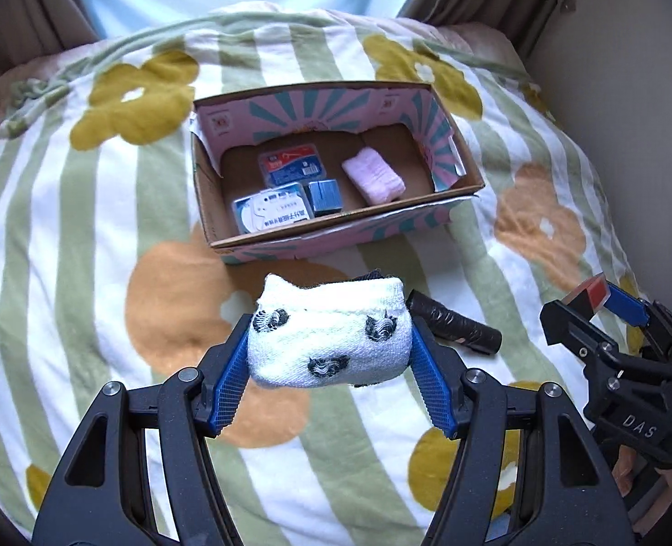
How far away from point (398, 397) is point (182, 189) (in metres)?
0.37

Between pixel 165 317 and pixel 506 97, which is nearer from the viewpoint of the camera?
pixel 165 317

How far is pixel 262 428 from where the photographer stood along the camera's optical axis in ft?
0.83

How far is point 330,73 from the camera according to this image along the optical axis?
1.330 feet

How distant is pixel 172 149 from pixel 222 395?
37.7 cm

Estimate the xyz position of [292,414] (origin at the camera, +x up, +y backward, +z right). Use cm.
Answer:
(-14.8, -26.5, -4.5)

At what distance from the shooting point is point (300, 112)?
1.039 ft

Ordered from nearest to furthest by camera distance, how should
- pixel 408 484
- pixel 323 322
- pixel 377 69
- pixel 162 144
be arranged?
pixel 323 322 → pixel 408 484 → pixel 162 144 → pixel 377 69

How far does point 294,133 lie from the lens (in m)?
0.36

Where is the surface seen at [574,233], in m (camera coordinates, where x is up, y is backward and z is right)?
(0.070, -0.430, 0.503)

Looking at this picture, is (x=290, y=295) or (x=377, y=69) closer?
(x=290, y=295)

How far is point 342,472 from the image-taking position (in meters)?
0.25

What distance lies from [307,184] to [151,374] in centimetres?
29.0

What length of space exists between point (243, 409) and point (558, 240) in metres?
0.58

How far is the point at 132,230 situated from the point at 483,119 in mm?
617

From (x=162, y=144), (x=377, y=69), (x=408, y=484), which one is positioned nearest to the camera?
(x=408, y=484)

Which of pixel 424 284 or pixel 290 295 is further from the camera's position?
pixel 424 284

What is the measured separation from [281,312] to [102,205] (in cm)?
35.0

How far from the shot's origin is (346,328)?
0.10 meters

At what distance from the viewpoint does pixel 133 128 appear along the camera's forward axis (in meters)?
0.30

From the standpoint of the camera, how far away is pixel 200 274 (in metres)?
0.29

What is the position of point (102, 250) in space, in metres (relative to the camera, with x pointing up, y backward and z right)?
(0.021, -0.261, -0.291)

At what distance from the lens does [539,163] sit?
17.81 inches
